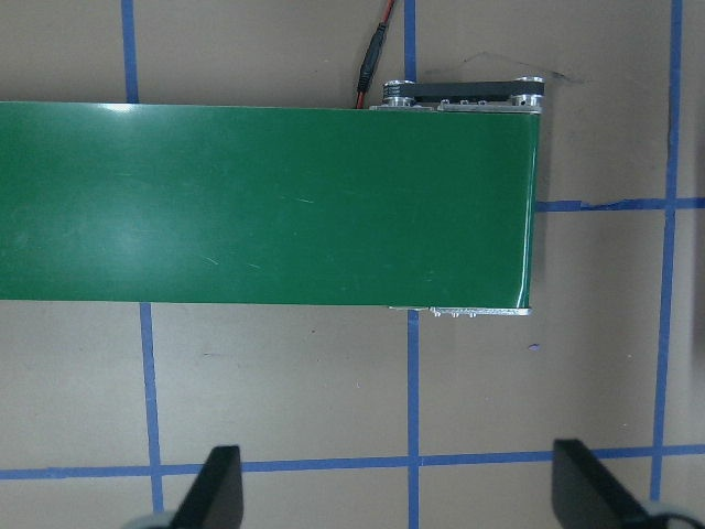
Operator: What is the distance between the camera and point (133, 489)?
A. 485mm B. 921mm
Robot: A.
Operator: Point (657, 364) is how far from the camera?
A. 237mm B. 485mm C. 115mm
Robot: B.
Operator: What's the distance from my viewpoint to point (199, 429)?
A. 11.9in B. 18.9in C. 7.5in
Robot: B.
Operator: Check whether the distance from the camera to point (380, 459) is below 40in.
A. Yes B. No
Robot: A.
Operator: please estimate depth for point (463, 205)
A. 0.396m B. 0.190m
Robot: A.
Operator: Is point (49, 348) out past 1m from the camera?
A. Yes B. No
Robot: B.
